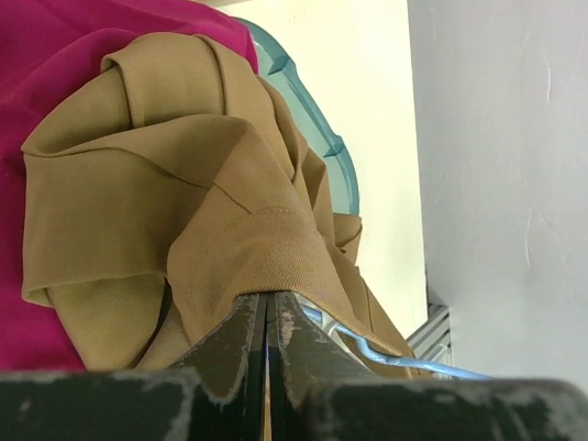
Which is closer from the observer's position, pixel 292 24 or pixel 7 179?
pixel 7 179

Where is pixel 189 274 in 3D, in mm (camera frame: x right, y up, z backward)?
(-39, -20, -174)

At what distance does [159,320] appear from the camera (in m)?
0.21

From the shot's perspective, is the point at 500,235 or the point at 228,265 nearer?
the point at 228,265

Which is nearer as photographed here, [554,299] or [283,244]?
[283,244]

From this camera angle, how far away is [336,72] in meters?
0.56

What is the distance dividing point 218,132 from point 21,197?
87mm

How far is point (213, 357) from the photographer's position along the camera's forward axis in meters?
0.08

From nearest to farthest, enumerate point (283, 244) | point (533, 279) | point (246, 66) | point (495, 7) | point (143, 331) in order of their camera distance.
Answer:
point (283, 244) → point (143, 331) → point (246, 66) → point (495, 7) → point (533, 279)

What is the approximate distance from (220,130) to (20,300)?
11.1 cm

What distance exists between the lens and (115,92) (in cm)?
20.6

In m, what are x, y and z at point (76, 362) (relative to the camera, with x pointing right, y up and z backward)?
(-0.099, -0.064, -0.209)

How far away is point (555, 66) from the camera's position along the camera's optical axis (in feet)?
2.16

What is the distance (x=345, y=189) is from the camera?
0.45 m

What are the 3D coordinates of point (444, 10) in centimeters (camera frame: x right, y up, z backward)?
(22.6, 31.7, -72.6)

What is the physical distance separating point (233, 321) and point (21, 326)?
0.455 feet

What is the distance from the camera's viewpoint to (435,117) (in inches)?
30.35

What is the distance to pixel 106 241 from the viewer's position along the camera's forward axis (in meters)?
0.19

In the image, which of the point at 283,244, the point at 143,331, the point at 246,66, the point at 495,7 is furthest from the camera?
the point at 495,7

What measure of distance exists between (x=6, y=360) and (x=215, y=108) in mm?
147

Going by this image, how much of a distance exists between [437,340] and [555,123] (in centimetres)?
38.5

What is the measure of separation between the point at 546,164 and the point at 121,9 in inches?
24.78

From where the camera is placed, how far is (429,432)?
1.22 inches
